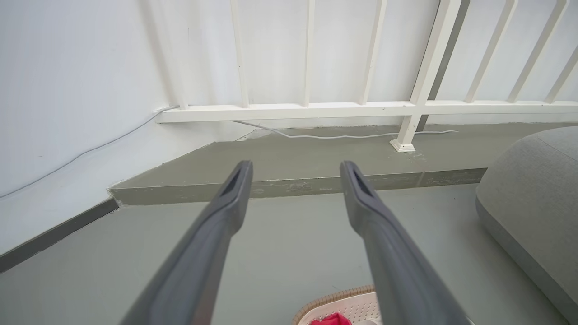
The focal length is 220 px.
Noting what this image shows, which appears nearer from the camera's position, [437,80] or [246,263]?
[246,263]

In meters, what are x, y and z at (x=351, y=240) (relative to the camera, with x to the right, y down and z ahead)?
(0.172, 0.226, 0.594)

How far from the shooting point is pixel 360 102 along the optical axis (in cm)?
71.6

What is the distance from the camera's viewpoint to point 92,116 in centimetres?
54.5

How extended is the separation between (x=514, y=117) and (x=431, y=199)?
2.555 ft

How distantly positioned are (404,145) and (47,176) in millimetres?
1068

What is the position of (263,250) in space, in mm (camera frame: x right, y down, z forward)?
(-63, 242, 573)

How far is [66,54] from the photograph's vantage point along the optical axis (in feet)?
1.524

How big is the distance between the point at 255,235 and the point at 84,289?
40.7cm

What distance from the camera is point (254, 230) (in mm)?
622

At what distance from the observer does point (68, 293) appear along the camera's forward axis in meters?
0.476

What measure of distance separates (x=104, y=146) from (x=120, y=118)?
0.285 ft

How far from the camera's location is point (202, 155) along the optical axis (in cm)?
79.6

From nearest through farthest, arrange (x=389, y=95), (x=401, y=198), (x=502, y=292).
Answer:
(x=502, y=292) < (x=401, y=198) < (x=389, y=95)

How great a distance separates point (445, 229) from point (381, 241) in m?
0.712

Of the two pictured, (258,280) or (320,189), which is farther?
(320,189)

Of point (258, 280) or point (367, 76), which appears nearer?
point (258, 280)

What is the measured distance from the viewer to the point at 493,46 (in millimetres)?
648

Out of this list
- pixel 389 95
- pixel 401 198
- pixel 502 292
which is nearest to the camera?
pixel 502 292

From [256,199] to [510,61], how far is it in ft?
3.375

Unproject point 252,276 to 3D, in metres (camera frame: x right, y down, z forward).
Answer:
(-0.081, 0.282, 0.516)

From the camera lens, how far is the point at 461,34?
2.604 feet

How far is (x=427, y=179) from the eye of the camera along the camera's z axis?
74.1 centimetres
